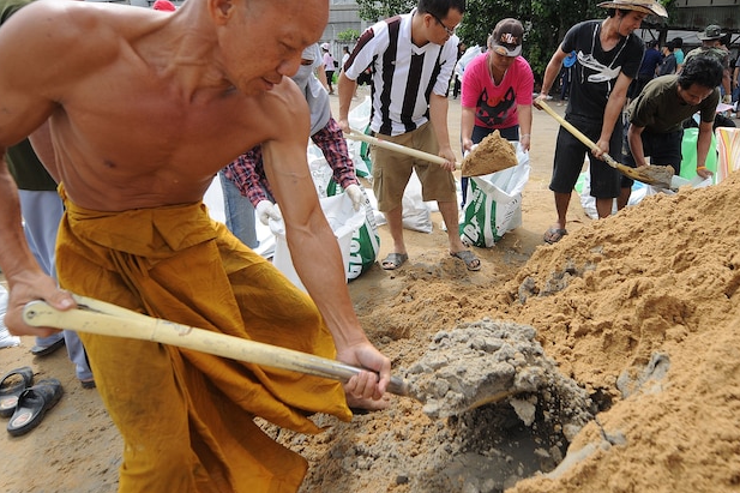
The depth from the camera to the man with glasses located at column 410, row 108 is two hundred eighty-seven centimetres.
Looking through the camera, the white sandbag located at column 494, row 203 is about three hundred twenty-one centimetres away.
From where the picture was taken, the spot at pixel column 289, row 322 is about one hundred eighty-one centimetres away.
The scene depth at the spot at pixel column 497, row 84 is three hundred twenty-six centimetres.
